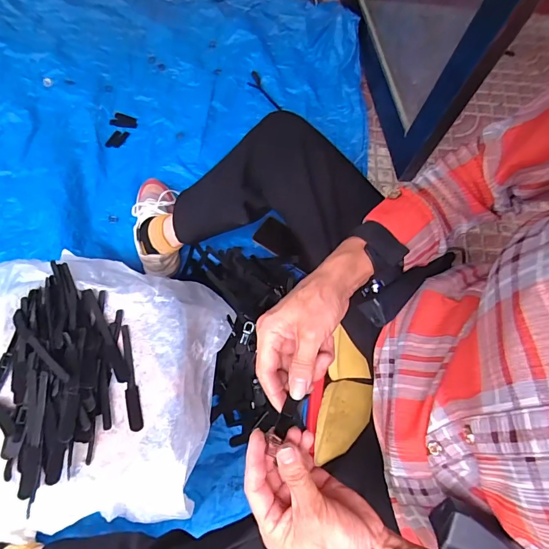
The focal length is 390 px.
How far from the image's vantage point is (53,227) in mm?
831

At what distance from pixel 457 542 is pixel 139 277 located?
0.488m

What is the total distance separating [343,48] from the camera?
3.471ft

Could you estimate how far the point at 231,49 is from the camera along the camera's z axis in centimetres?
110.0

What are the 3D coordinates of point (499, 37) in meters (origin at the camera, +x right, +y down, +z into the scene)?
(0.338, -0.358, 0.592)

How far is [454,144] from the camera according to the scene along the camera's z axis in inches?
42.74

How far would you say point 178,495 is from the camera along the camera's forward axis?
51.7 cm

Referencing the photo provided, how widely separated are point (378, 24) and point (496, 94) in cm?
41.5

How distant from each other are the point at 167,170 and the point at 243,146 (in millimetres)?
415

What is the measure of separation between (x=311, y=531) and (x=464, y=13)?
150.2 centimetres

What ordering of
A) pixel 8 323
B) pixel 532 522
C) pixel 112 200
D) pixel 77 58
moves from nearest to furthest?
pixel 532 522
pixel 8 323
pixel 112 200
pixel 77 58

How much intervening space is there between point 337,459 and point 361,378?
10.8cm

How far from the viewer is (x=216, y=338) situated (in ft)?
2.098

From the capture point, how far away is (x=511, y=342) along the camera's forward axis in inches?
9.58

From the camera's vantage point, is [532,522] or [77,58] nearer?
[532,522]

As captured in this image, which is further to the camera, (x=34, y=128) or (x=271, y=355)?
(x=34, y=128)

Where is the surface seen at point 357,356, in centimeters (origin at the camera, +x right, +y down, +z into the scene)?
(11.5, 11.5, 54.9)

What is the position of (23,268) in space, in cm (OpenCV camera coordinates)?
(-38.7, -0.9, 57.3)

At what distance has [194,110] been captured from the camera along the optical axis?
1009 mm

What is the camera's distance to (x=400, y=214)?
14.29 inches

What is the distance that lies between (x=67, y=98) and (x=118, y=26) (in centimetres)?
32.0

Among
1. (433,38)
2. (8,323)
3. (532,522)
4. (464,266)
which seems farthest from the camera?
(433,38)
